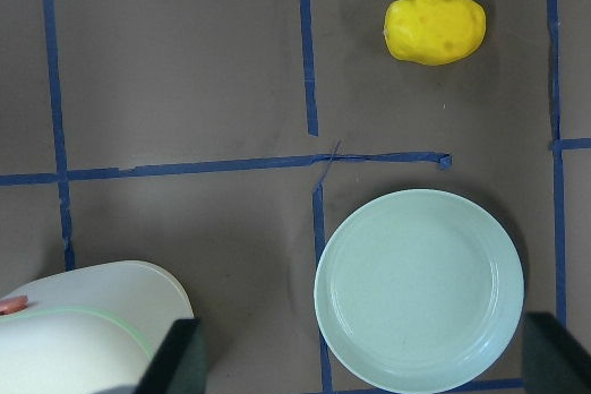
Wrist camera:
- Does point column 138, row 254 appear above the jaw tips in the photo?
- yes
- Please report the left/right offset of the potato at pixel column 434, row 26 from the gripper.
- right by 85 millimetres
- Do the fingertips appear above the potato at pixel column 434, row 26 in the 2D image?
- no
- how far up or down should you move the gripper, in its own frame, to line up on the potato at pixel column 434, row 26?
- up by 126 millimetres
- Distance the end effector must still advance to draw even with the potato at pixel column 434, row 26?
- about 303 millimetres
